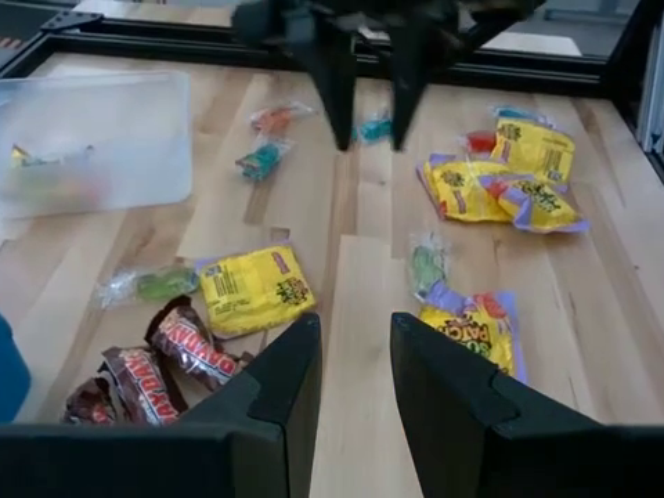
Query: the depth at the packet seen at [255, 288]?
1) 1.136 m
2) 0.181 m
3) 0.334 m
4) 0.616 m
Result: 3
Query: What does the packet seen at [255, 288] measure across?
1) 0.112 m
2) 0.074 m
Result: 2
